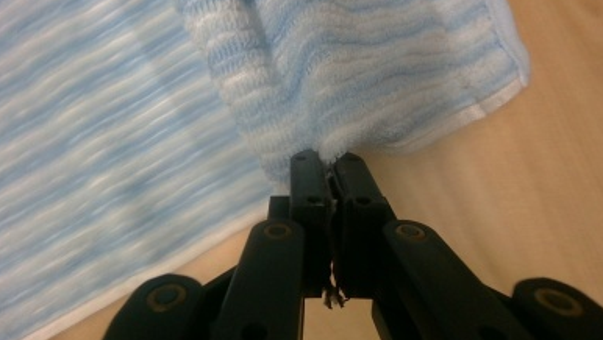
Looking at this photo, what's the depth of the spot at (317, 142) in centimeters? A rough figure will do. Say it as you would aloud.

fifteen centimetres

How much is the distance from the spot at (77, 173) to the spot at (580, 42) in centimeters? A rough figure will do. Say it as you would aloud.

twenty-eight centimetres

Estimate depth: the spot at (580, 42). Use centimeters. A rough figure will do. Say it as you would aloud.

eighteen centimetres

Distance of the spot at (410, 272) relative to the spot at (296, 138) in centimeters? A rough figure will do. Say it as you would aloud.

ten centimetres

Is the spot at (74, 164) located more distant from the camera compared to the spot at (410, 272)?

yes

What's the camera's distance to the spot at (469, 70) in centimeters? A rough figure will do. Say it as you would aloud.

eighteen centimetres

